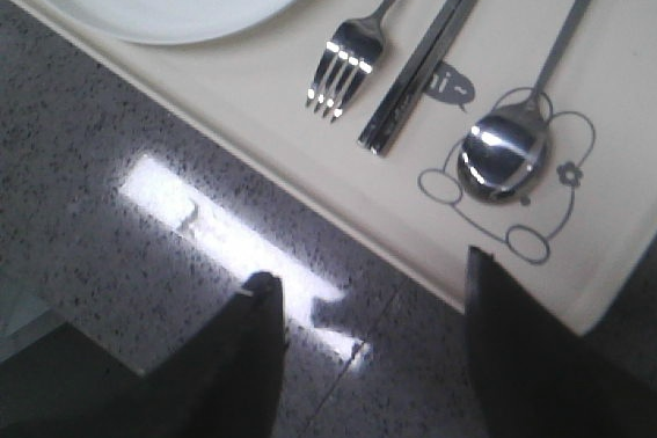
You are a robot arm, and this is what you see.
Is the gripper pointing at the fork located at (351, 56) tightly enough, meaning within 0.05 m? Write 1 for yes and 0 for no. 1
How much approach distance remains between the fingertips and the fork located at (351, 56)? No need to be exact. 16 cm
